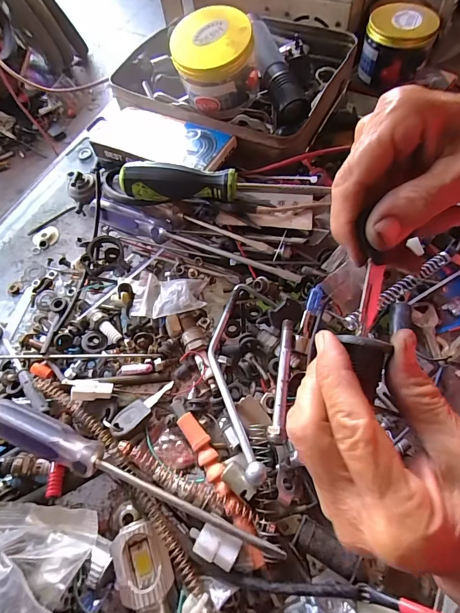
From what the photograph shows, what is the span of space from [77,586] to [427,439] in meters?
0.237

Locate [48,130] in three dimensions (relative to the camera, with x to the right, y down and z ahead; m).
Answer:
(-0.985, -0.963, 1.991)

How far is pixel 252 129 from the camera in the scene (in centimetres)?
36.8

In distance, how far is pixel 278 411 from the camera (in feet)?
0.914

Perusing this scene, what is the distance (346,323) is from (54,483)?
10.18 inches

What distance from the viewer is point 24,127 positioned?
6.533ft

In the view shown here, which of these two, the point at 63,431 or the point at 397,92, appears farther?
the point at 63,431

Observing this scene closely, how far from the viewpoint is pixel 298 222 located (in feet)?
1.120

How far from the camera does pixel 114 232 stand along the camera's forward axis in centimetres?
39.8

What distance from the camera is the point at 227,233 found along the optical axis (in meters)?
0.350

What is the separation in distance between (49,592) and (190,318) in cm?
20.4

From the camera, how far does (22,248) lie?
40.1cm

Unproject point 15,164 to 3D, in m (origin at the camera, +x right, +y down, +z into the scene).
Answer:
(-1.110, -0.738, 1.909)

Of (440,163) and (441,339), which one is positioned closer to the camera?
(440,163)

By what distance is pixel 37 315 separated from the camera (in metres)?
0.358

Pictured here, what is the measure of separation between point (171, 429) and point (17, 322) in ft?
0.627

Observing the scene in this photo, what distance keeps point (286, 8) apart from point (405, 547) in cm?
59.7

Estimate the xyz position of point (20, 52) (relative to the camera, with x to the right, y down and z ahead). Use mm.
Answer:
(-1188, -1446, 2064)

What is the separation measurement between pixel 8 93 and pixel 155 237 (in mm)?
2223

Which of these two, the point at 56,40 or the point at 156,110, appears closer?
the point at 156,110

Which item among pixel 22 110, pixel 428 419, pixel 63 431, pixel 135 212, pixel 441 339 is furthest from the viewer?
pixel 22 110

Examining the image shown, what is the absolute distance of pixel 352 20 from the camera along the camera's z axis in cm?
46.2

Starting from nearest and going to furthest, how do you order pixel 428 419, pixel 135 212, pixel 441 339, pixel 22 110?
pixel 428 419 → pixel 441 339 → pixel 135 212 → pixel 22 110
